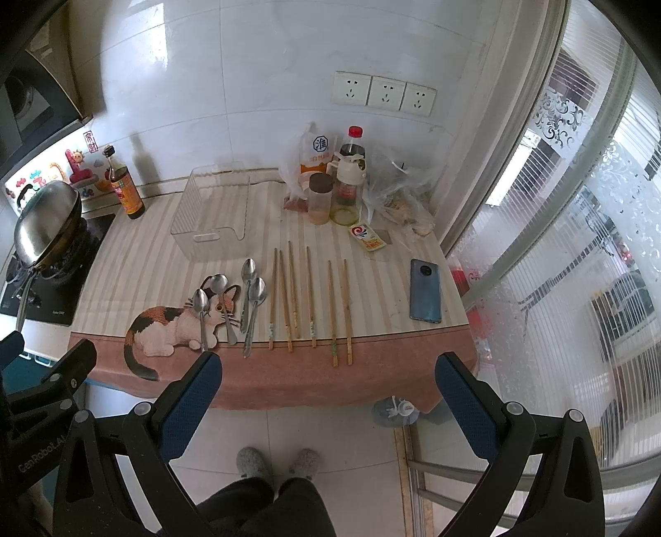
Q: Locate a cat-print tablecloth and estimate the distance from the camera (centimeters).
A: (136, 264), 49.3 cm
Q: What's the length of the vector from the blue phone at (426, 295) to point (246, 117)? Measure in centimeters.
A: Approx. 59.9 cm
